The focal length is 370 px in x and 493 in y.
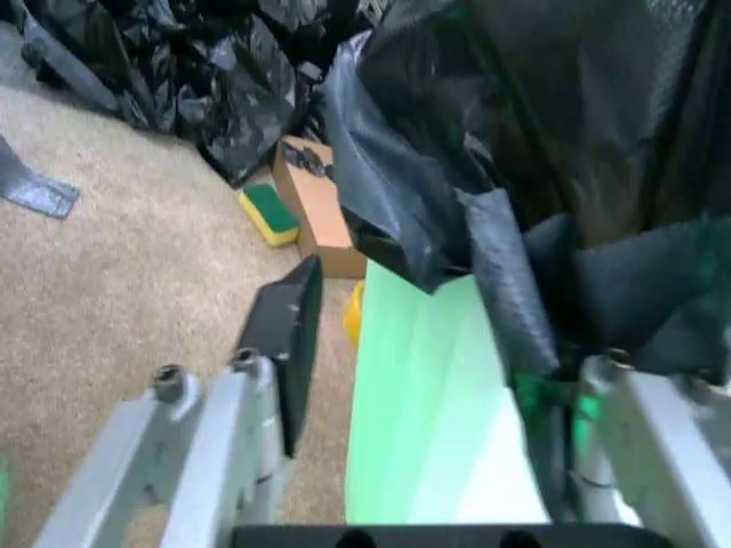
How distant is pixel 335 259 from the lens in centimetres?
70.7

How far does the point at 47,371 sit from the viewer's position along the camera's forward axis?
387mm

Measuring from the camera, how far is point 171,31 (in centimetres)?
75.1

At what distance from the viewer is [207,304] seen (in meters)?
0.541

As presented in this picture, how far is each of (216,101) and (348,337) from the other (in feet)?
1.448

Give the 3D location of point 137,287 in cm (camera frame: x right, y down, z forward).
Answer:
(-30.4, 1.3, 49.6)

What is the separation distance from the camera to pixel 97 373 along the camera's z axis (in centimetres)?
40.8

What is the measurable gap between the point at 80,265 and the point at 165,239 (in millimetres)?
118

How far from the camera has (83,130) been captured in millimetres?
615

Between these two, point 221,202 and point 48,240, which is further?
point 221,202

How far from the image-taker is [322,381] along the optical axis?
0.571m

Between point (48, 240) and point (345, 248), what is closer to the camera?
point (48, 240)

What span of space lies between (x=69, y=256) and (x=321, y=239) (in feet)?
1.226

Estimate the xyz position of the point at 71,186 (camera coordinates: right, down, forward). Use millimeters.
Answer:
(-429, -97, 538)

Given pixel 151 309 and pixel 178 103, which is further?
pixel 178 103

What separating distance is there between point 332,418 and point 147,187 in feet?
1.377

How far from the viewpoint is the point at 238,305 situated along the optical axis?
570mm
